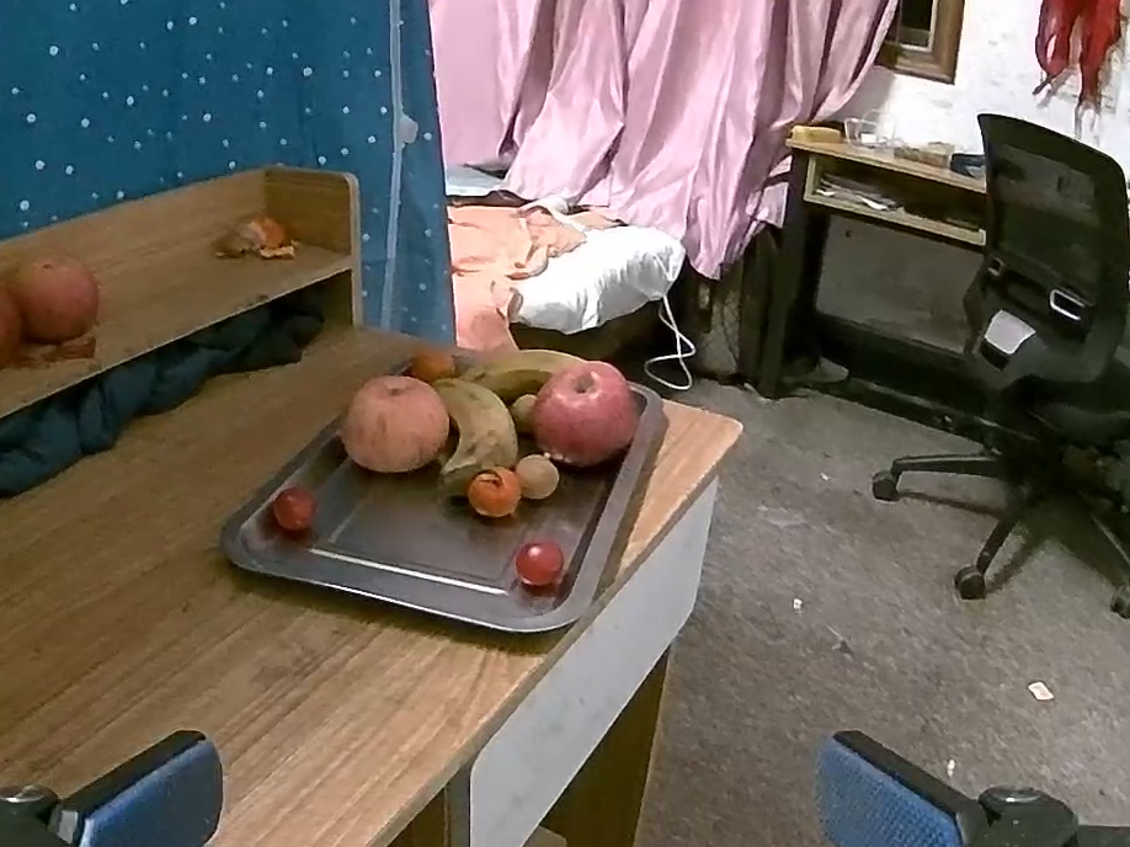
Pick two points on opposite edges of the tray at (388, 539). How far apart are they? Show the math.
Real size ≈ 23.6 cm
Edge pixels: (226, 555), (635, 502)
Size in the image = sqrt((635 - 226)^2 + (555 - 502)^2) = 412 px
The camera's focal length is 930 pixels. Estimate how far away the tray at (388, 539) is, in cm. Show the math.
Distance = focal length * real size / size in the image = 930 * 23.6 / 412 = 53.3 cm
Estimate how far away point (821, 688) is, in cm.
151.8
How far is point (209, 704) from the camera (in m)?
0.41
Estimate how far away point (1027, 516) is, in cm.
203.6
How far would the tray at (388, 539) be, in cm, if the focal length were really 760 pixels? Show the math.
Distance = focal length * real size / size in the image = 760 * 23.6 / 412 = 43.5 cm
